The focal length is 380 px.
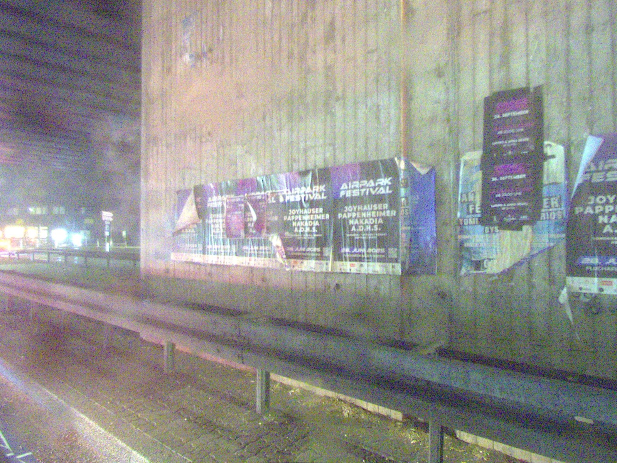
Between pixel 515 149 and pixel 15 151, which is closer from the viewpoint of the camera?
pixel 515 149

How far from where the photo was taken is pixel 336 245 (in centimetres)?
310

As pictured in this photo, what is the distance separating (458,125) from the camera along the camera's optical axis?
256cm

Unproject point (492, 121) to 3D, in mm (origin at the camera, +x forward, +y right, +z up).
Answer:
(2413, 1137, 662)

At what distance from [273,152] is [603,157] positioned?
238cm

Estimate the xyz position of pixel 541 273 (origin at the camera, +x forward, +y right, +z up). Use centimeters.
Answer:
(224, 133, -23)

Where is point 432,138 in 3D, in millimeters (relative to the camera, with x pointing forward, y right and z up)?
(2665, 853, 622)

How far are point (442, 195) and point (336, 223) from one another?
85 centimetres

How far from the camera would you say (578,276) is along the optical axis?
2132mm

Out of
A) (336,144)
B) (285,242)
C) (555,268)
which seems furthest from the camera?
(285,242)

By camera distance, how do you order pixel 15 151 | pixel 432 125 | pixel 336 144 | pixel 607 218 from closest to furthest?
pixel 607 218 → pixel 432 125 → pixel 336 144 → pixel 15 151

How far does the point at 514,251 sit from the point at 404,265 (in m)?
0.70

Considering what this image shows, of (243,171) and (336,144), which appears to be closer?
(336,144)

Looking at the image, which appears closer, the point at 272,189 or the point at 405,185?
the point at 405,185

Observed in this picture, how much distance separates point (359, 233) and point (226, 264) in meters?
1.58

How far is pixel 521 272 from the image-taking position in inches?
91.7

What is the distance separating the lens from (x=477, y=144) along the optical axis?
2.47 meters

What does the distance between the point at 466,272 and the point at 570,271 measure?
549 mm

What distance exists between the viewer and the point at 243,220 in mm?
3778

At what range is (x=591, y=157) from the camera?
6.88 ft

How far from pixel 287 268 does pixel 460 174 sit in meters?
1.62

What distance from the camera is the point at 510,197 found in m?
2.34

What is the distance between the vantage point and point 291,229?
337 centimetres
